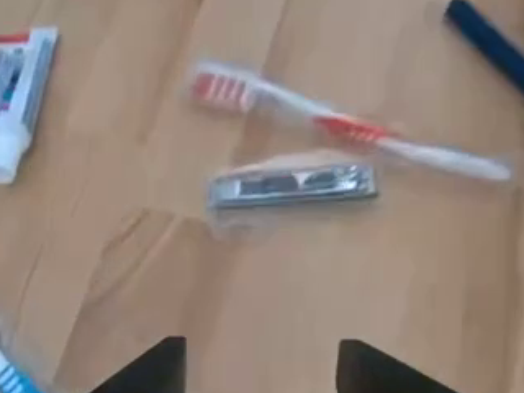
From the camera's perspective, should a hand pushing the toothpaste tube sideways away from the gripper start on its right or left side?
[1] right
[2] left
1
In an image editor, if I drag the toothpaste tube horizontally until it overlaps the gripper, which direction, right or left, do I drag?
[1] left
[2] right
2
